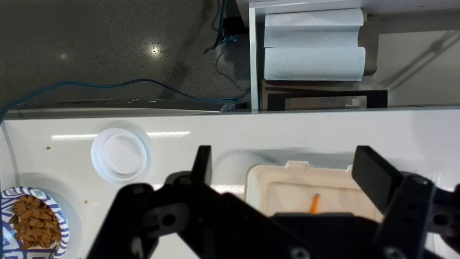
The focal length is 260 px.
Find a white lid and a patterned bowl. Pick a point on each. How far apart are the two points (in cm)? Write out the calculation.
White lid: pixel (120, 158), depth ≈ 44.4 cm
Patterned bowl: pixel (35, 219), depth ≈ 47.0 cm
Difference across the image ≈ 19.6 cm
Depth difference = 47.0 - 44.4 = 2.6 cm
Distance = sqrt(difference across the image^2 + depth difference^2) = sqrt(19.6^2 + 2.6^2) = 19.8 cm
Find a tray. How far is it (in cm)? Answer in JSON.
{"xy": [283, 198], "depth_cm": 41.3}
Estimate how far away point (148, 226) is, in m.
0.104
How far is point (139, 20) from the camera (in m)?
1.342
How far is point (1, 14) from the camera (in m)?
1.451
